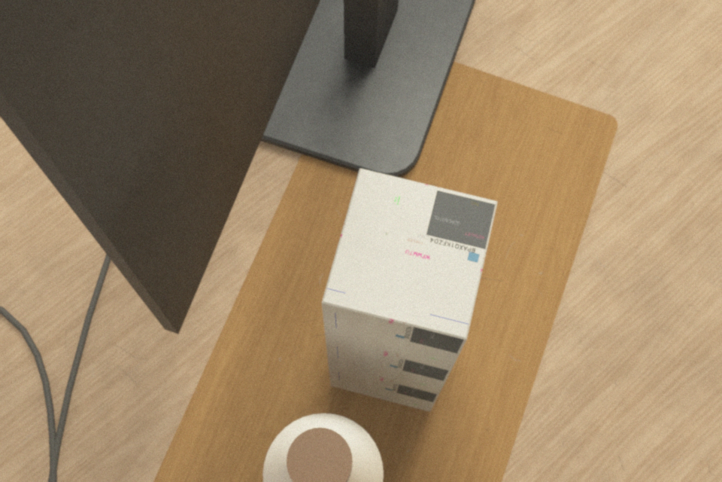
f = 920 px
The camera is separated from the surface at 301,97 by 69.1cm.
The camera is separated from the box located at 403,287 by 43.5cm.
The camera is separated from the surface at 75,353 by 63.1cm.
The camera is separated from the surface at 266,132 by 68.1cm.
The camera is separated from the surface at 395,263 by 43.9cm.
The camera is separated from the surface at 344,83 by 69.5cm.
The distance separating the surface at 75,353 and the box located at 403,287 is roughly 29.8cm.
Taking depth into account, the surface at 266,132 and the surface at 344,83 are 7.1cm apart.
